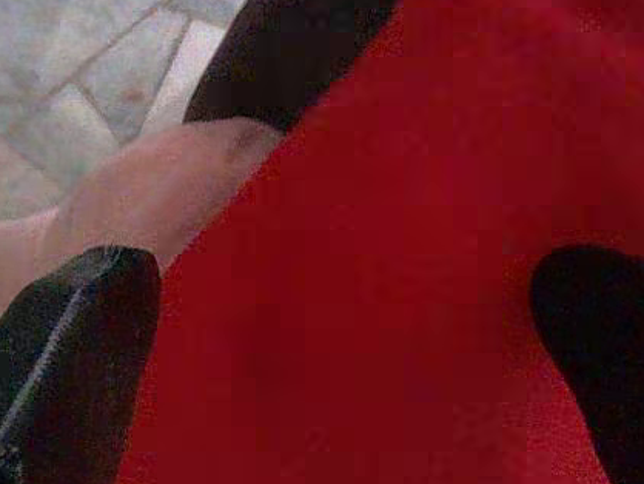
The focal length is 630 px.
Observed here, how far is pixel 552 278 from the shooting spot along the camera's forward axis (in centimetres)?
9.6

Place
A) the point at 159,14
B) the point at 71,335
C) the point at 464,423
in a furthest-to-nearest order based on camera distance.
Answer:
1. the point at 159,14
2. the point at 464,423
3. the point at 71,335

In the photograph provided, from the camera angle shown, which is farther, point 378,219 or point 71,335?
point 378,219

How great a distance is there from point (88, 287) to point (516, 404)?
6.8 centimetres

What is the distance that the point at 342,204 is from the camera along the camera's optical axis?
0.372 feet

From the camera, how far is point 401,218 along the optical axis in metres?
0.11

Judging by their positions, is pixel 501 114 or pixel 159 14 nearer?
pixel 501 114

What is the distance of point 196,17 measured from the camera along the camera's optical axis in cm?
56.6

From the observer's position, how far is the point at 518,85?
0.11 m

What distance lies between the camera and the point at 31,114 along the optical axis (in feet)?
1.61

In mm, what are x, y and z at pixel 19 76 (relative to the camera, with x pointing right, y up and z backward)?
(-242, 133, -488)

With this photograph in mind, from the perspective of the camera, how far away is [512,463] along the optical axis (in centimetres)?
9.6

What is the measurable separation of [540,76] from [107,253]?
8.0 cm

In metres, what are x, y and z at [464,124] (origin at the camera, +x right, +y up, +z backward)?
(0.026, 0.021, -0.113)

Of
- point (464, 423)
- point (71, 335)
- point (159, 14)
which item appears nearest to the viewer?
point (71, 335)

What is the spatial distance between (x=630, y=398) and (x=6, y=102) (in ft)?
1.67

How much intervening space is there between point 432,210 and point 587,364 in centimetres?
3.6

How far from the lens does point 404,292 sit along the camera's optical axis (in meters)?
0.11

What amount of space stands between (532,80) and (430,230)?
33mm

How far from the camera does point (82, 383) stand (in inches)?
2.77

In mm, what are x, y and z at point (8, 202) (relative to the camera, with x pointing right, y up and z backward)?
(-241, 30, -471)

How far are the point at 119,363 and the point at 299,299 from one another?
3.6cm
